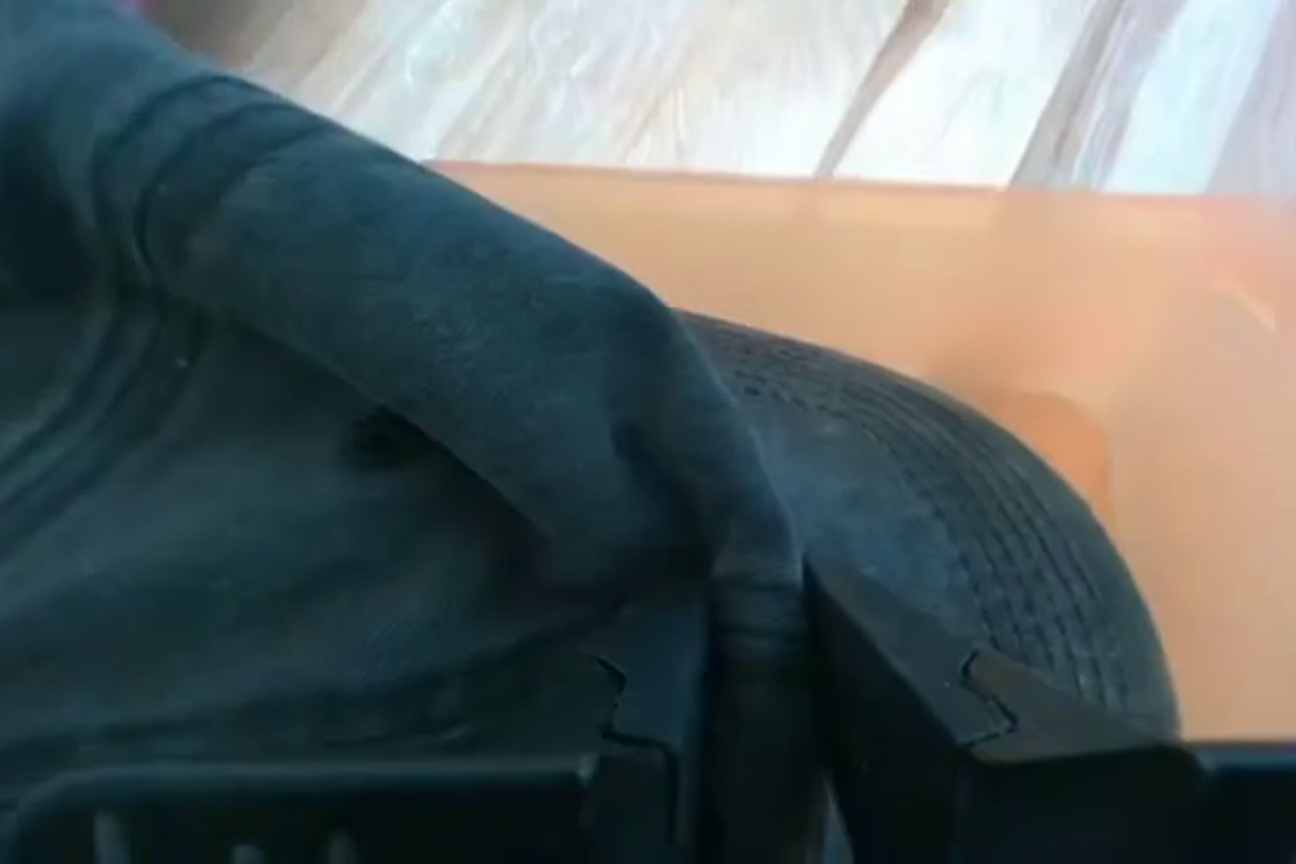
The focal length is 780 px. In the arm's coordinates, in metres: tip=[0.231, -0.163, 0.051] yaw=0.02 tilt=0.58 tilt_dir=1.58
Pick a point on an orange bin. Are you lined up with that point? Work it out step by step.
Orange bin: pixel (1246, 481)
Going straight down, the gripper lands at: (747, 575)
Offset right in the image ~ 0.127 m
Offset up in the image ~ 0.025 m
Image right, in the arm's axes = (cos(yaw), sin(yaw)) = (cos(0.02), sin(0.02)) = (1.000, 0.020)
Image up, in the arm's axes = (-sin(yaw), cos(yaw)) = (-0.020, 1.000)
Move = offset right * image right + offset up * image up = 0.127 * (1.000, 0.020) + 0.025 * (-0.020, 1.000) = (0.127, 0.028) m
Goal = tip + move = (0.231, -0.163) + (0.127, 0.028) = (0.358, -0.135) m
Length of the move = sqrt(0.127**2 + 0.028**2) = 0.130 m
Lined up (within 0.02 m)? 0.130 >= 0.02, so no
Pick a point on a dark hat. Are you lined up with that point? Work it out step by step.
Dark hat: pixel (334, 457)
Going straight down, the gripper lands at: (747, 575)
Offset right in the image ~ -0.061 m
Offset up in the image ~ 0.017 m
Image right, in the arm's axes = (cos(yaw), sin(yaw)) = (cos(0.02), sin(0.02)) = (1.000, 0.020)
Image up, in the arm's axes = (-sin(yaw), cos(yaw)) = (-0.020, 1.000)
Move = offset right * image right + offset up * image up = -0.061 * (1.000, 0.020) + 0.017 * (-0.020, 1.000) = (-0.061, 0.016) m
Goal = tip + move = (0.231, -0.163) + (-0.061, 0.016) = (0.170, -0.147) m
Length of the move = sqrt((-0.061)**2 + 0.016**2) = 0.063 m
Lined up (within 0.02 m)? 0.063 >= 0.02, so no
